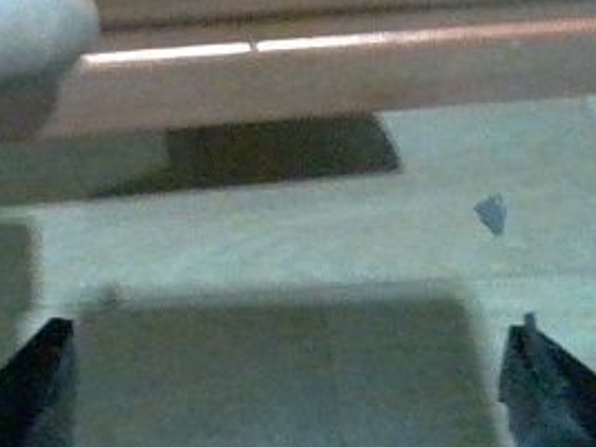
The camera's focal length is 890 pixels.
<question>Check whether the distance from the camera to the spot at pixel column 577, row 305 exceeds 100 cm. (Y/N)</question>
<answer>N.</answer>
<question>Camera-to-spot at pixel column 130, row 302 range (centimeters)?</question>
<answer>47.9 cm.</answer>
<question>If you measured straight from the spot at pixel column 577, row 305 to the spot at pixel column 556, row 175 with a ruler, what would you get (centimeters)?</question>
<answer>8.2 cm.</answer>
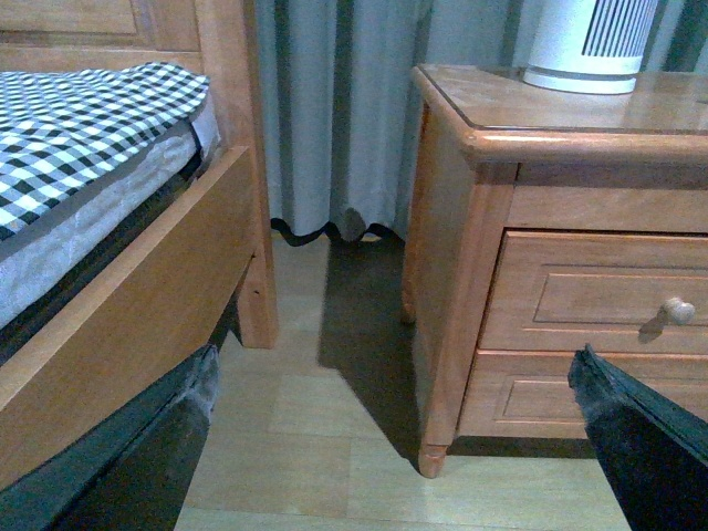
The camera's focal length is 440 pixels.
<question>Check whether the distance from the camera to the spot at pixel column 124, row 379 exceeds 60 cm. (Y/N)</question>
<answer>N.</answer>
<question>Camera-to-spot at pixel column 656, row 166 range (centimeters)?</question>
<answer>36.4 cm.</answer>
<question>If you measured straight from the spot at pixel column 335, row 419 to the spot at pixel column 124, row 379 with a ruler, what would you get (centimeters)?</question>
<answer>43.1 cm.</answer>
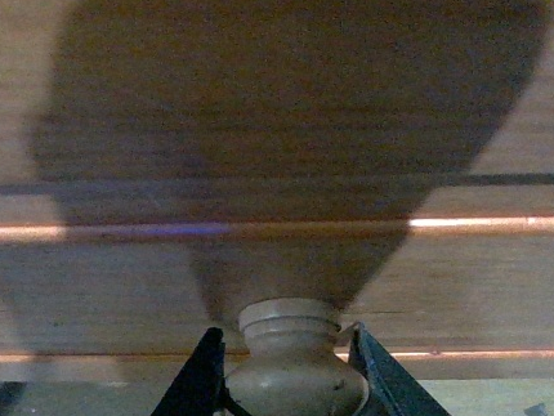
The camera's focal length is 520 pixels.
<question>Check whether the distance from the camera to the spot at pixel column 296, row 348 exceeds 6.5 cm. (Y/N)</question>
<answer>Y.</answer>
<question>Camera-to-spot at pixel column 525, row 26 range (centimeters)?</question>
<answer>4.7 cm.</answer>
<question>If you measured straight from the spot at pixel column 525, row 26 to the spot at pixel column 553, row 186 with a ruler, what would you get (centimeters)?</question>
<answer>2.7 cm.</answer>
